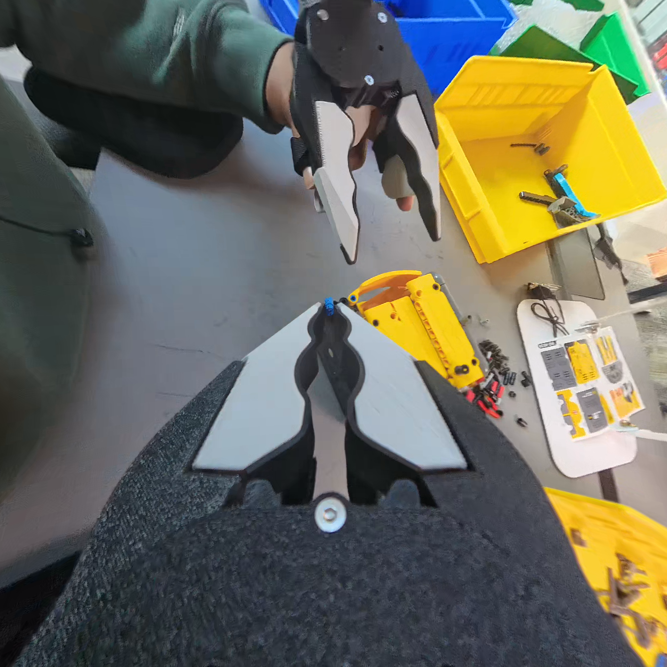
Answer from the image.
The distance from the camera to pixel (70,443) is eight inches.
The range offset of pixel (254,178) beyond pixel (38,584) is five inches.
In the real scene, pixel (490,577) and pixel (38,584) are separated by ten inches, point to point.
The picture puts pixel (499,51) at a depth of seventeen inches.
Of pixel (490,577) and pixel (485,332), the camera is closer to pixel (490,577).
